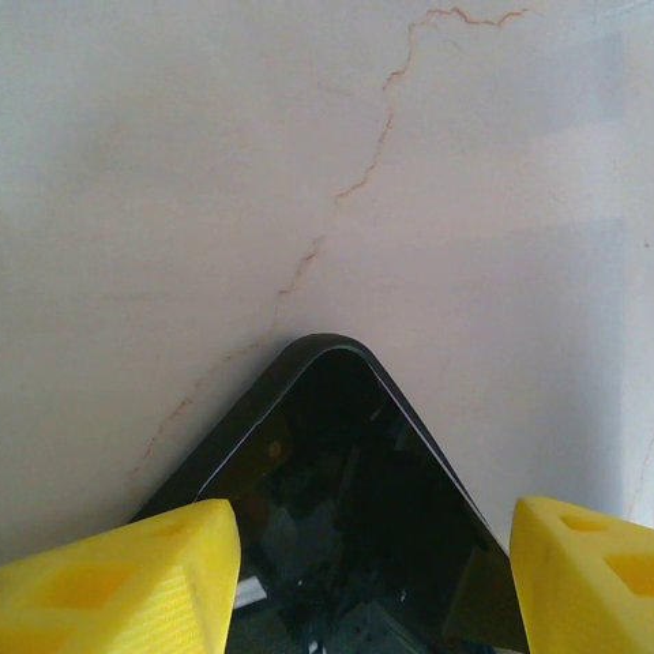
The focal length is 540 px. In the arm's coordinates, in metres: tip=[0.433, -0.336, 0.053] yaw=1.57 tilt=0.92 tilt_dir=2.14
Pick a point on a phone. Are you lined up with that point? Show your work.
Phone: pixel (371, 555)
Where the gripper would land, going straight down: (293, 499)
Offset right in the image ~ 0.023 m
Offset up in the image ~ -0.019 m
Image right, in the arm's axes = (cos(yaw), sin(yaw)) = (cos(1.57), sin(1.57)) = (0.001, 1.000)
Image up, in the arm's axes = (-sin(yaw), cos(yaw)) = (-1.000, 0.001)
Move = offset right * image right + offset up * image up = 0.023 * (0.001, 1.000) + (-0.019) * (-1.000, 0.001) = (0.019, 0.023) m
Goal = tip + move = (0.433, -0.336) + (0.019, 0.023) = (0.452, -0.313) m
Length of the move = sqrt(0.019**2 + 0.023**2) = 0.030 m
Lined up (within 0.02 m)? 0.030 >= 0.02, so no
